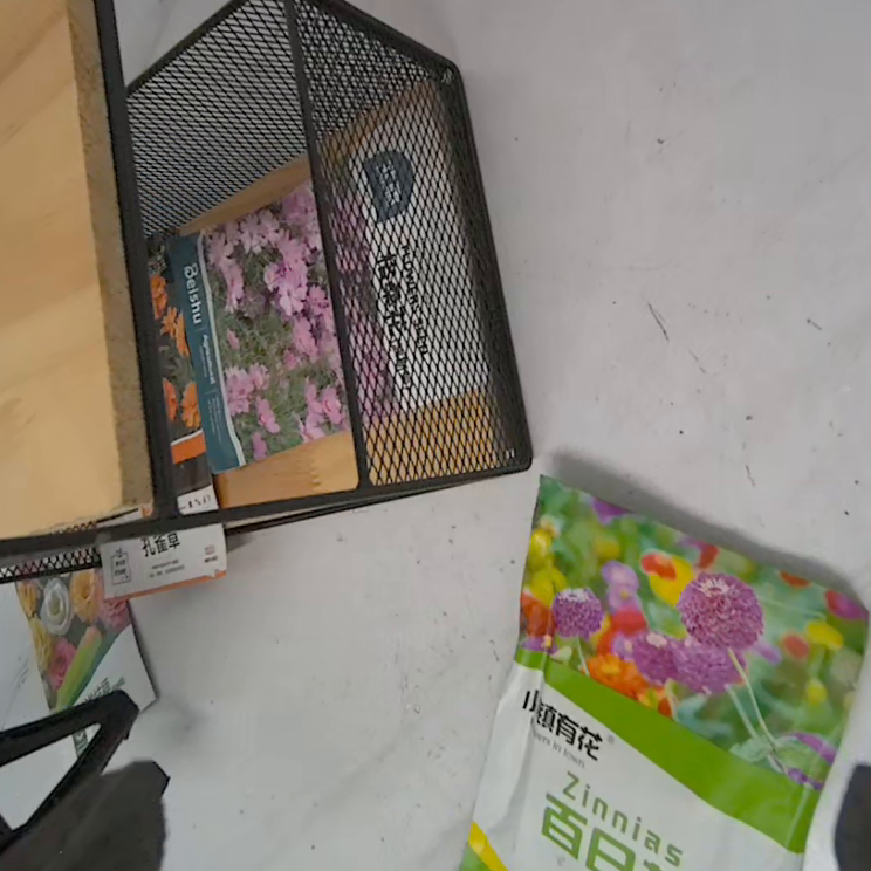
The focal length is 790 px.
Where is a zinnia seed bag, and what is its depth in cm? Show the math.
Position in the image: (679, 692)
Edges: (491, 744), (807, 830)
Apparent size = sqrt((807 - 491)**2 + (830 - 744)**2) = 327 px
True size ~ 11.6 cm
Depth = focal length * true size / apparent size = 790 * 11.6 / 327 = 28.0 cm
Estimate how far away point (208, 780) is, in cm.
42.6
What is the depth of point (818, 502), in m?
0.249
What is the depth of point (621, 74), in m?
0.287
